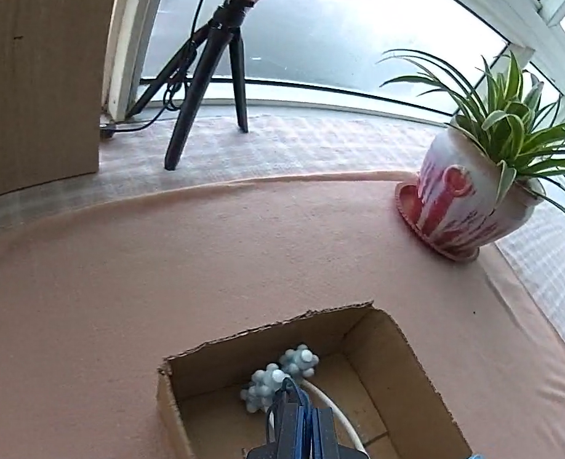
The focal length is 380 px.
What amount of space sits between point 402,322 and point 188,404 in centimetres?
23.0

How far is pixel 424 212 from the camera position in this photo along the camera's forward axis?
46.6 cm

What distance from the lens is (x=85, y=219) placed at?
1.024ft

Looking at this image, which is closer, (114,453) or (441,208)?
(114,453)

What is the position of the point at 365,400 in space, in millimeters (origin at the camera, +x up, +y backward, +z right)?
(-135, -273, 66)

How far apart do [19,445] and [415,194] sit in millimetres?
510

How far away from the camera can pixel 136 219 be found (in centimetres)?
33.3

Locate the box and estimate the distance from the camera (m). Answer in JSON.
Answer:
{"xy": [385, 339], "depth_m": 0.268}

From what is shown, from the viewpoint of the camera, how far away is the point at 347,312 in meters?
0.261

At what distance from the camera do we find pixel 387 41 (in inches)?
26.01

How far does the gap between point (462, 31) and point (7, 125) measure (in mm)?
869

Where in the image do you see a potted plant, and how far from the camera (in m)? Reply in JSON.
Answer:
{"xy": [465, 204], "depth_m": 0.404}

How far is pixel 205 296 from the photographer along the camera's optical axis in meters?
0.302

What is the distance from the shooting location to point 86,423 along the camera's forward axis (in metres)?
0.198

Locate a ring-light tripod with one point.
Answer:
(207,75)

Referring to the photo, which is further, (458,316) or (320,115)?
(320,115)

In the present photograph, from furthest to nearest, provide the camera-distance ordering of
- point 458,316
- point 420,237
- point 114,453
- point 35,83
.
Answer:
point 420,237, point 458,316, point 35,83, point 114,453

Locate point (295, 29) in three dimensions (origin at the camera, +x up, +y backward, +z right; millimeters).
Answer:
(325, -550, 14)

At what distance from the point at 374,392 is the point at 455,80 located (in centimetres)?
35.2

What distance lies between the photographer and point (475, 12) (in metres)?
0.651
